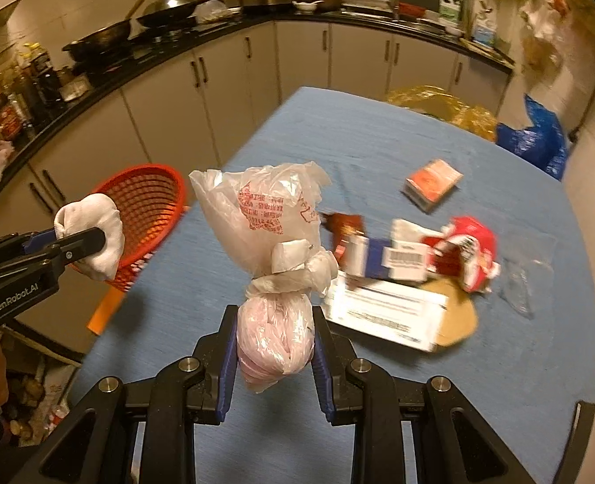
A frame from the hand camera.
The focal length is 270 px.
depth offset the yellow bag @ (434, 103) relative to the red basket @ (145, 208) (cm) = 43.7
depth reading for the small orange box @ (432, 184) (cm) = 33.0
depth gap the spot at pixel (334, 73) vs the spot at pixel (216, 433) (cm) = 124.9
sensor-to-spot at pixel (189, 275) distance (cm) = 26.9
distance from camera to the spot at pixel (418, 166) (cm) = 38.8
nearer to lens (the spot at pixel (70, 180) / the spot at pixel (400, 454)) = spot at pixel (400, 454)
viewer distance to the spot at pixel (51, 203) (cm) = 54.3
